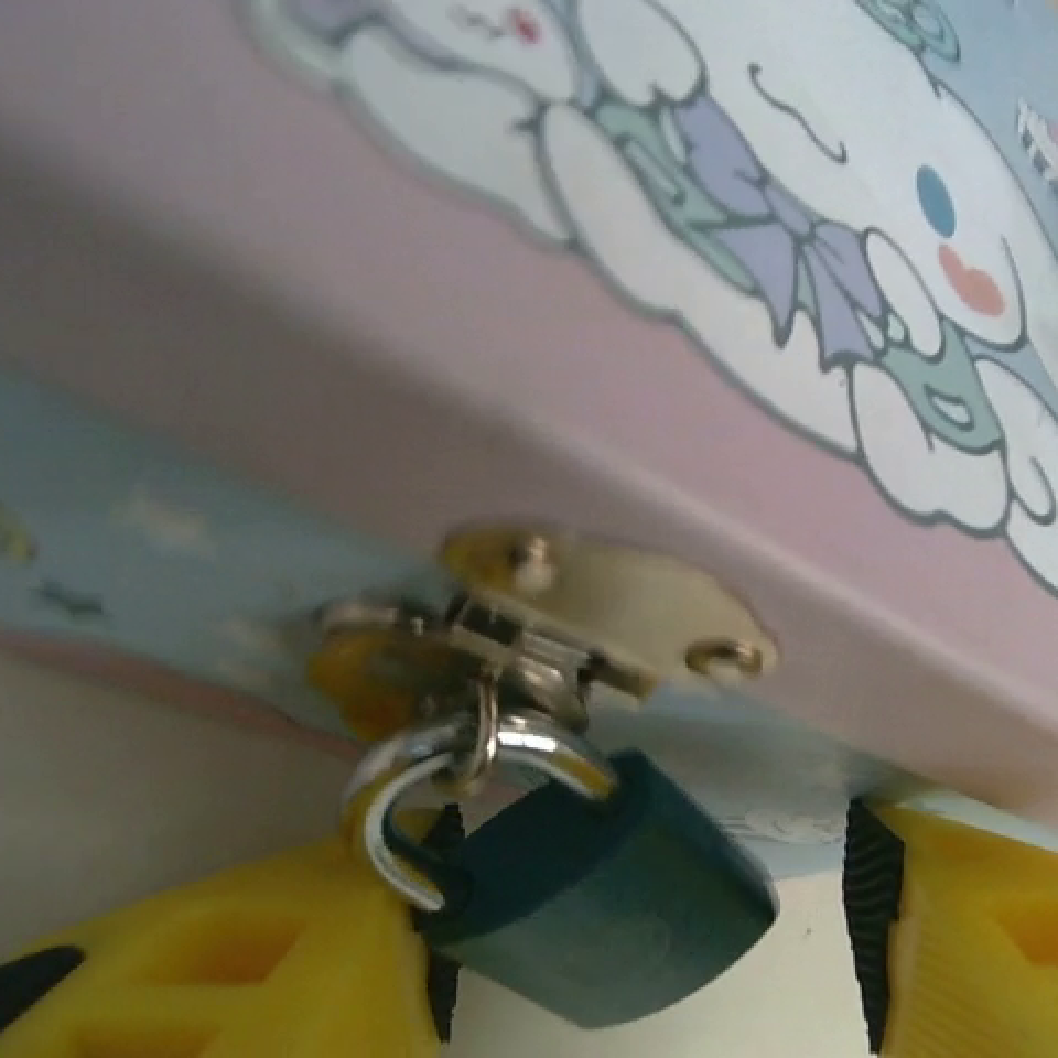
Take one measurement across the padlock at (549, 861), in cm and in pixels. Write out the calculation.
Real span: about 2.4 cm
Edges: (456, 959), (647, 760)
Span in the image = sqrt((647 - 456)^2 + (959 - 760)^2) = 276 px
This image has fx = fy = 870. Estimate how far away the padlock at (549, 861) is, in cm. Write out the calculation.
Depth = focal length * real span / span in the image = 870 * 2.4 / 276 = 7.6 cm
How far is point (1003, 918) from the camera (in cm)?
6.9
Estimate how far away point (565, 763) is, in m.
0.07
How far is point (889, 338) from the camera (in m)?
0.07
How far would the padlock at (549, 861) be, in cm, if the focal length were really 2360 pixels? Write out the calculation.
Depth = focal length * real span / span in the image = 2360 * 2.4 / 276 = 20.5 cm
